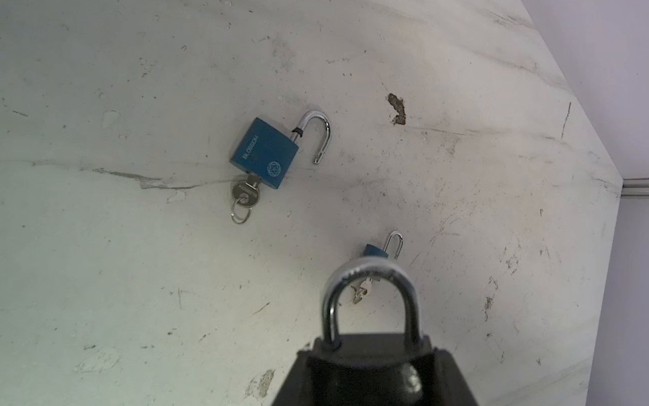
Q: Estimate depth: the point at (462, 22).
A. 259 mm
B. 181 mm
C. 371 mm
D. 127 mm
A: C. 371 mm
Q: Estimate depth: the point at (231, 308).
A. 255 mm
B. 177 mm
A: A. 255 mm
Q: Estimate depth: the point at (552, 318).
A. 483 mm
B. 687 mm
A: A. 483 mm
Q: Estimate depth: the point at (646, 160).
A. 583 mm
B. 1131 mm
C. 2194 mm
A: A. 583 mm
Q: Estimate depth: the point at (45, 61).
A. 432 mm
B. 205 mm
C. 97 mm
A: B. 205 mm
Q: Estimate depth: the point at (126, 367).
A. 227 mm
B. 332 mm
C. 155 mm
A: A. 227 mm
